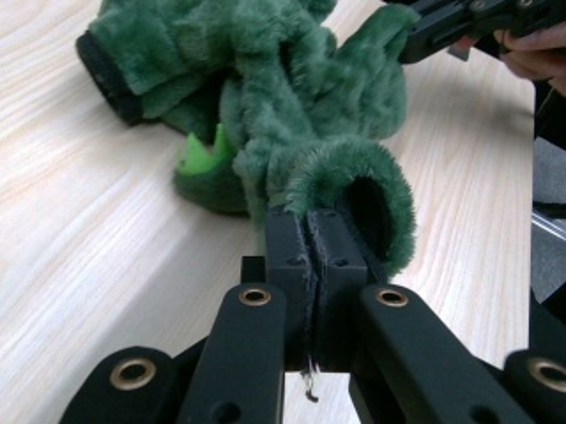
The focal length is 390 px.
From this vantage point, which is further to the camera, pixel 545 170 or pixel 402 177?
pixel 545 170

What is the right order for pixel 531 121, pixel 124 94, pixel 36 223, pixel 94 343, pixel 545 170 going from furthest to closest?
pixel 545 170 > pixel 531 121 > pixel 124 94 > pixel 36 223 > pixel 94 343

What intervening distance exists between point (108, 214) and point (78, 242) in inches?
0.77

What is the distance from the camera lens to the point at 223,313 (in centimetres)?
6.8

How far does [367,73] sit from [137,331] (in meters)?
0.165

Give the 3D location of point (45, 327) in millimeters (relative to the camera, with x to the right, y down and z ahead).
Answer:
(-94, 46, 146)

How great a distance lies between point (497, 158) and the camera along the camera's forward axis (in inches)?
11.81

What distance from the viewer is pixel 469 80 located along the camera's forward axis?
0.359m

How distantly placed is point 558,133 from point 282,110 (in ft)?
4.728

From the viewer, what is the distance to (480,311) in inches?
8.34

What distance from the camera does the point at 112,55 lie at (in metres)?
0.189

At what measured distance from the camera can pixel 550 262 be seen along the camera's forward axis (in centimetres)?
124.8

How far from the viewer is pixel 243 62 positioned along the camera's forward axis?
177 millimetres

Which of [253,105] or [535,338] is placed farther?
[535,338]

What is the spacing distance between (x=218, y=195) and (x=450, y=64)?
289mm

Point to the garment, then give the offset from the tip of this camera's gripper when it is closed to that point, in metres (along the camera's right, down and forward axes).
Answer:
[271,80], offset (-0.010, -0.068, 0.061)

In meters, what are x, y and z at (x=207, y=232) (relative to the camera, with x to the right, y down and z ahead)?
(-0.038, 0.010, 0.192)

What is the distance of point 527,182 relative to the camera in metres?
0.293
